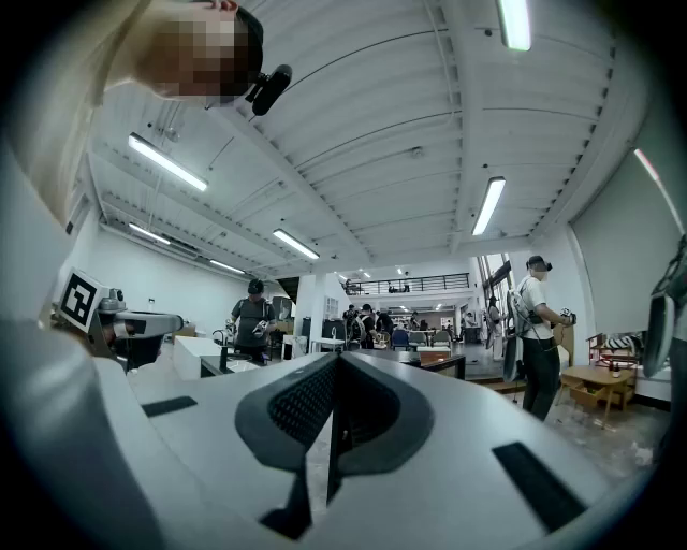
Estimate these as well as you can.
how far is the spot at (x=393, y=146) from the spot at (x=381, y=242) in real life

About 6.9ft, straight-line.

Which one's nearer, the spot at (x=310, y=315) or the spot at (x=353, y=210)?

It looks like the spot at (x=353, y=210) is nearer.

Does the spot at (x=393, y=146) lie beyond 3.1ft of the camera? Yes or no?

yes

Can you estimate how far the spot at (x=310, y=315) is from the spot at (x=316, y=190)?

approx 11.7ft

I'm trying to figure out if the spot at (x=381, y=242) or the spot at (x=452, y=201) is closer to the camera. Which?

Pretty sure it's the spot at (x=452, y=201).

